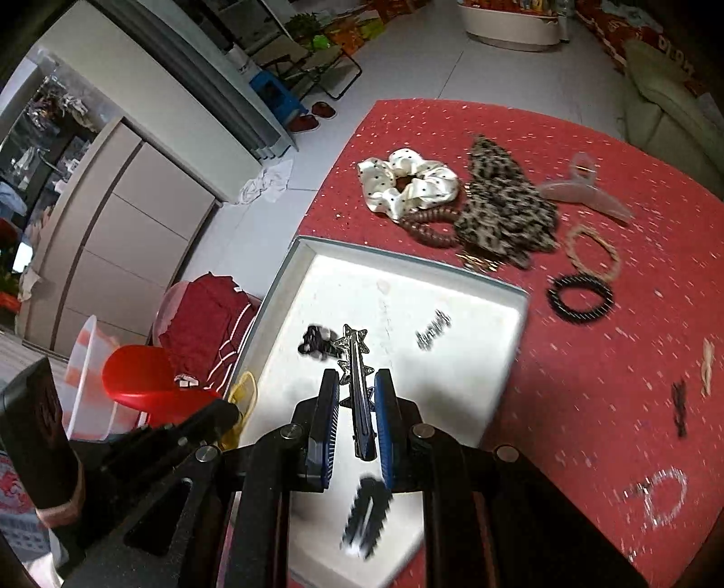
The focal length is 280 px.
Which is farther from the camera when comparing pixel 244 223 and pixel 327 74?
pixel 327 74

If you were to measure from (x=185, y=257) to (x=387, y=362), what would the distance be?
1590 mm

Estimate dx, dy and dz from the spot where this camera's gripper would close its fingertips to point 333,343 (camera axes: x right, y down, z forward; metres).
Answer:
(-0.019, -0.007, 0.108)

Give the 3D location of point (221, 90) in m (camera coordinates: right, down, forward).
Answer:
(-0.609, -1.001, 0.873)

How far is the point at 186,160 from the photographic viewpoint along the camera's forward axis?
1015 mm

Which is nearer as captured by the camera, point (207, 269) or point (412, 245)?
point (412, 245)

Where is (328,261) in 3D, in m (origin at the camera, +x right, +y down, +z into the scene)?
(-0.026, -0.047, 0.274)

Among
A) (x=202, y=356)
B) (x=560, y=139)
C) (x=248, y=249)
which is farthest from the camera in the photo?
(x=248, y=249)

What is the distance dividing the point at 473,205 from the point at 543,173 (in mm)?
116

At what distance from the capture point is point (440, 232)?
23.9cm

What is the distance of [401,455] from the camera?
72 millimetres

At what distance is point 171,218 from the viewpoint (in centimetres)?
115.1

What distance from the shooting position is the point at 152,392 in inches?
18.22

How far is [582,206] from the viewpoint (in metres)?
0.189

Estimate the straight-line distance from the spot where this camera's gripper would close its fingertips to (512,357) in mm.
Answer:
102

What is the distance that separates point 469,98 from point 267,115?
1.006 meters

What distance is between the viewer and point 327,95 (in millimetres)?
1441

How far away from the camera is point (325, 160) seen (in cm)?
119.0

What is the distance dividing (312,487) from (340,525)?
18.3cm

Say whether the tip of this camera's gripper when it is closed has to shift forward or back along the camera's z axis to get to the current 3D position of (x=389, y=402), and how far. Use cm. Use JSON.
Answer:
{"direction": "back", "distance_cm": 3.6}

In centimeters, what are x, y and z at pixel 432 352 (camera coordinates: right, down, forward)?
(6.0, 3.4, 20.7)

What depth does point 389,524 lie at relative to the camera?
0.173 meters

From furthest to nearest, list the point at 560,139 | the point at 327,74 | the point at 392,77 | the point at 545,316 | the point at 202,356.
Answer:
the point at 327,74 > the point at 392,77 > the point at 202,356 > the point at 560,139 > the point at 545,316

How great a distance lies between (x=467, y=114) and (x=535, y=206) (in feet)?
0.632

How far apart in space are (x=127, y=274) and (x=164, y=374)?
2.666ft

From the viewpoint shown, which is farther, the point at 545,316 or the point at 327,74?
the point at 327,74

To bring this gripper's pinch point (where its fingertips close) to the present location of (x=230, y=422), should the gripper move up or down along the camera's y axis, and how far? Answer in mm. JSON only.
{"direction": "down", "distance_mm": 41}
